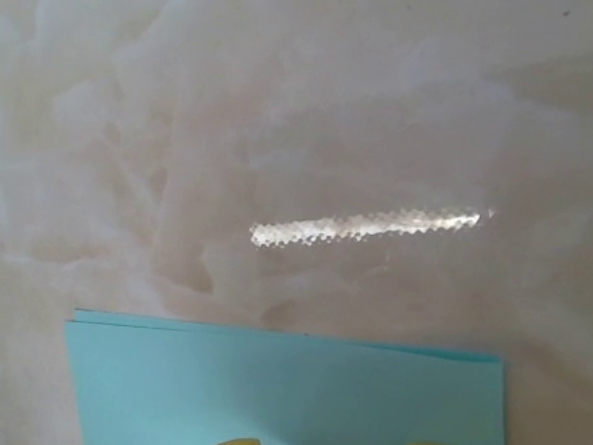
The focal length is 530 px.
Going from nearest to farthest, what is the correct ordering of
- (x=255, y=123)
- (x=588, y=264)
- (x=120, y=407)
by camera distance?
1. (x=588, y=264)
2. (x=255, y=123)
3. (x=120, y=407)

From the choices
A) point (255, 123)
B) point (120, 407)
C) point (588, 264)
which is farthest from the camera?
point (120, 407)

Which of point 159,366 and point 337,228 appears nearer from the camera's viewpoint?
point 337,228

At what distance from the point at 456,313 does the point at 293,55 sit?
4.9 centimetres

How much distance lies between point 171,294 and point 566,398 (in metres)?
0.07

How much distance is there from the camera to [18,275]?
127 mm

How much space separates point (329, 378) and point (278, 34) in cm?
5.9

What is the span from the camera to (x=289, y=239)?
0.09 meters

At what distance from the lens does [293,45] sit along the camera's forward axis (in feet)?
0.29

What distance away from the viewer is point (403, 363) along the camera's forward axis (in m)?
0.09

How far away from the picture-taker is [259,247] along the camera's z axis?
95mm

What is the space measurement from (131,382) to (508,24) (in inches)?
3.88

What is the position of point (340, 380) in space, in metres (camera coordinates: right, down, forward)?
(0.008, 0.028, 0.091)

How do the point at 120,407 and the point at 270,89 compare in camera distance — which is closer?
the point at 270,89

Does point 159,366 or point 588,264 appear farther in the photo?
point 159,366

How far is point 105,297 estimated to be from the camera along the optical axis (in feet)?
0.38

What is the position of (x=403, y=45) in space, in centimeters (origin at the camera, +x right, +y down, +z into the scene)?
(1.6, -2.6, 7.9)

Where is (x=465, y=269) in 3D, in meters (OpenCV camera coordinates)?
(0.026, 0.007, 0.079)

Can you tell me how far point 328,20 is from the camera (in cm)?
8.4

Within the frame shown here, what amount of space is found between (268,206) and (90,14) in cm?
5.1

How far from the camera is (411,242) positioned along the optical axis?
0.08 metres

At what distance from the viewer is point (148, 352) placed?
11.1 cm
